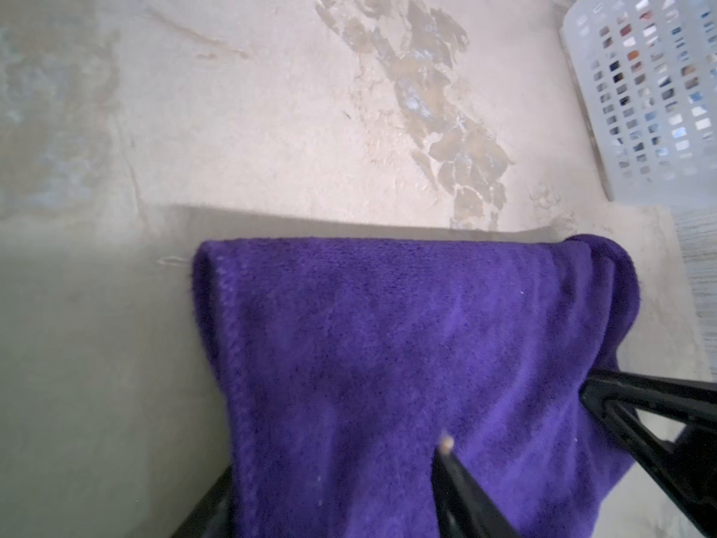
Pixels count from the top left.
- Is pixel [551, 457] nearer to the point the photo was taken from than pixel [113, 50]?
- no
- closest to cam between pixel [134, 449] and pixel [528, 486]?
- pixel [134, 449]
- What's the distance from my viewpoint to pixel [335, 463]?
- about 10.5 cm
